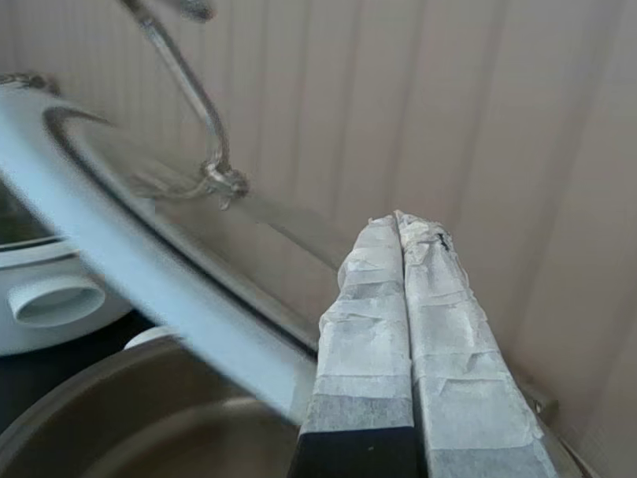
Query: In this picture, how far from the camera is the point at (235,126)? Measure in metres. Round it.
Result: 0.66 metres.
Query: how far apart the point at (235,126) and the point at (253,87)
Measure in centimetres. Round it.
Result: 7 centimetres.
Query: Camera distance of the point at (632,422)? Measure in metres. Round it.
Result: 0.32 metres.
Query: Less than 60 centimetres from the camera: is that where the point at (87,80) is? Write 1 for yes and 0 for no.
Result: 0
